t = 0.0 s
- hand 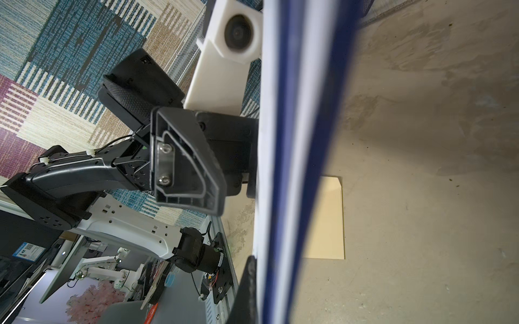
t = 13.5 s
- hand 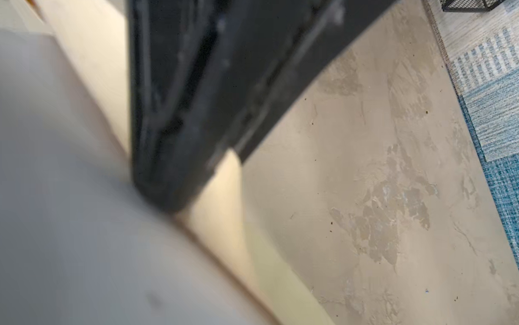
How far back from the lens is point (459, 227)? 40.8 centimetres
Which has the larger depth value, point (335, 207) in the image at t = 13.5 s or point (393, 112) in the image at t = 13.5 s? Point (393, 112) in the image at t = 13.5 s
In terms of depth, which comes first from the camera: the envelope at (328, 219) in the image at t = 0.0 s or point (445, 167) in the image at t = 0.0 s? Point (445, 167) in the image at t = 0.0 s
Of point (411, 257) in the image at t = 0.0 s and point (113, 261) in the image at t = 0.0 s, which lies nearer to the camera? Point (411, 257) in the image at t = 0.0 s
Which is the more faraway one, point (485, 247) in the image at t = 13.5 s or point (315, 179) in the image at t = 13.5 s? Point (485, 247) in the image at t = 13.5 s
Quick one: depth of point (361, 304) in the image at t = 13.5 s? 32.5 centimetres
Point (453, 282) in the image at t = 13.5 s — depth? 37.7 centimetres
